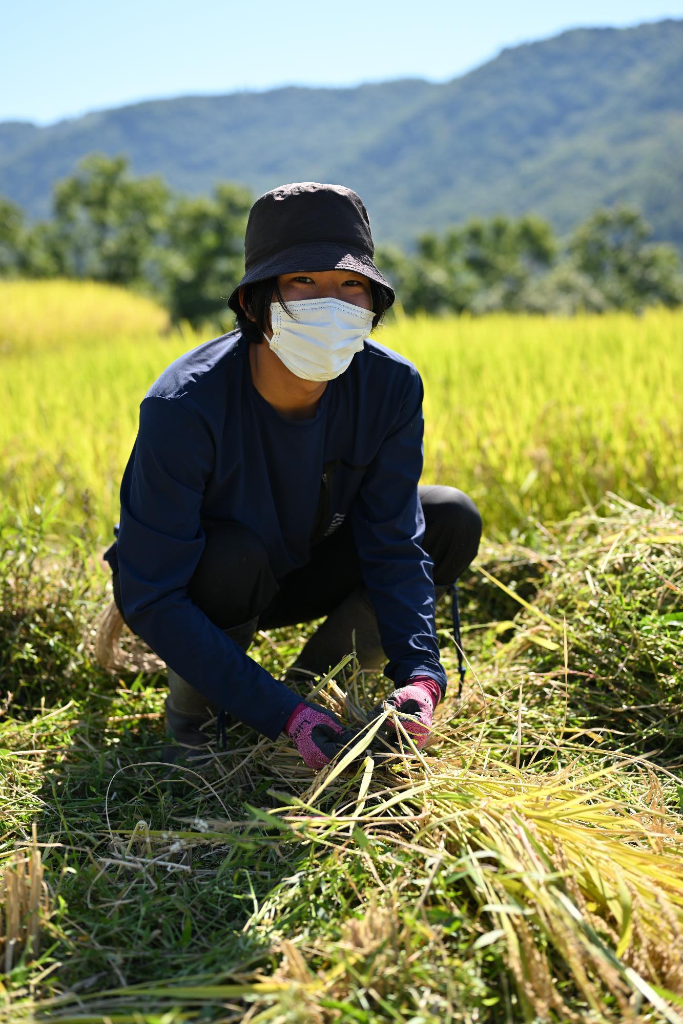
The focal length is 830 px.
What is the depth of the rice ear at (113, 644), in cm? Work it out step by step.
Opposite edges: (109, 603), (163, 669)
True size ~ 22.5 cm
Apparent size = sqrt((163 - 109)**2 + (669 - 603)**2) = 85 px
Distance from the camera = focal length * true size / apparent size = 830 * 22.5 / 85 = 219.7 cm
